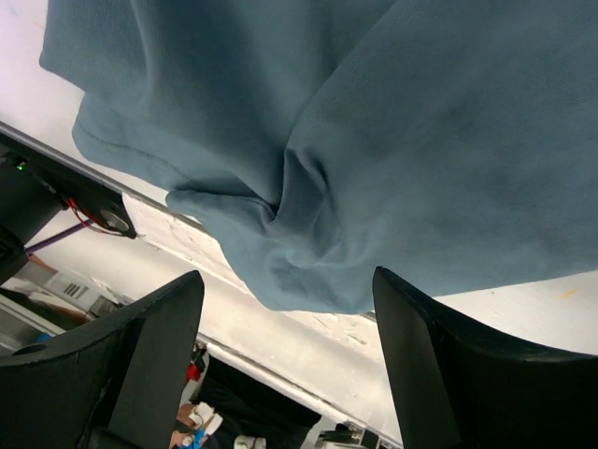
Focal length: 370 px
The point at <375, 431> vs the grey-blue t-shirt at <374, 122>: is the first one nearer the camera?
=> No
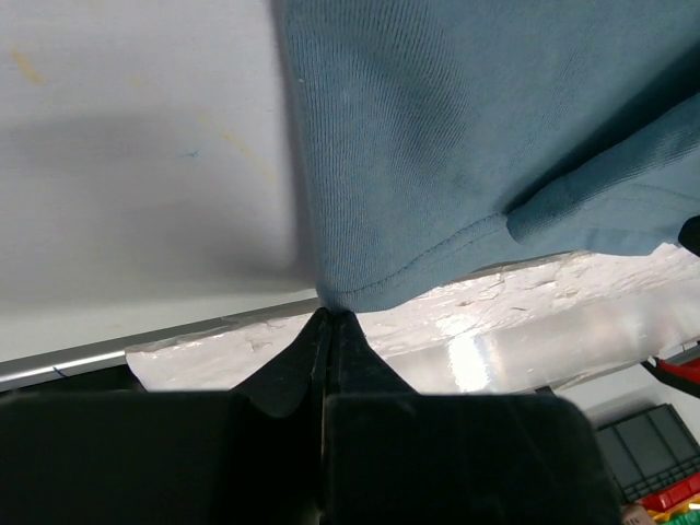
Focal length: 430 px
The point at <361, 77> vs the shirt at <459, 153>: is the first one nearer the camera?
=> Yes
